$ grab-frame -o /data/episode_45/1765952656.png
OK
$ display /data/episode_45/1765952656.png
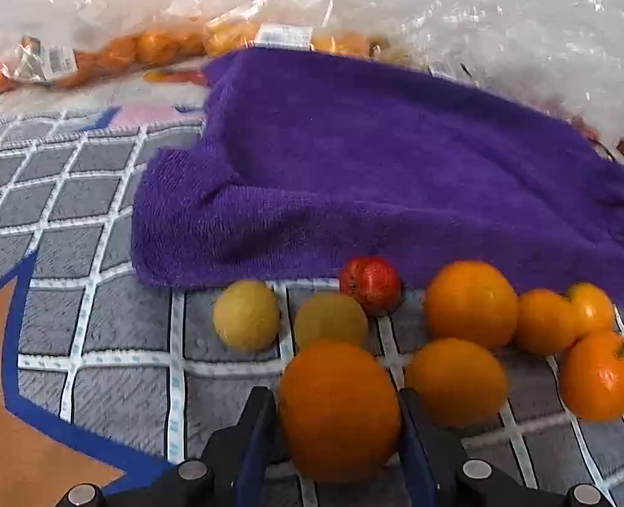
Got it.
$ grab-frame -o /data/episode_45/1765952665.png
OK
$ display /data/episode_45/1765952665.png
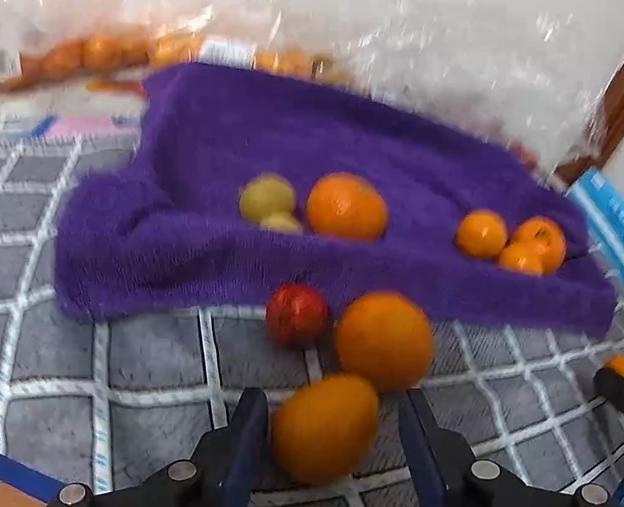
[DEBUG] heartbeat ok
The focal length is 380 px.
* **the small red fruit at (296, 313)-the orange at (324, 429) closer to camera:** the orange
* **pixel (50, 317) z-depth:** 11.7 centimetres
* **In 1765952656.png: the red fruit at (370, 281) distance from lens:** 14.3 centimetres
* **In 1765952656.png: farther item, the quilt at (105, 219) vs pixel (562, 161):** pixel (562, 161)
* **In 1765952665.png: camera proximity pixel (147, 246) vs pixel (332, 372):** pixel (147, 246)
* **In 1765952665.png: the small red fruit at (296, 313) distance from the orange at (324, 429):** 4.9 centimetres
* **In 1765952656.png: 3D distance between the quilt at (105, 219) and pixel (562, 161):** 37.0 centimetres
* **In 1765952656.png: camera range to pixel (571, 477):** 10.8 centimetres
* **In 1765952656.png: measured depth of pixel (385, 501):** 10.0 centimetres
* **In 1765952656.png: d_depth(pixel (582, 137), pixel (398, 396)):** 19.9 centimetres
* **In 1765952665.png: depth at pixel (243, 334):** 14.5 centimetres
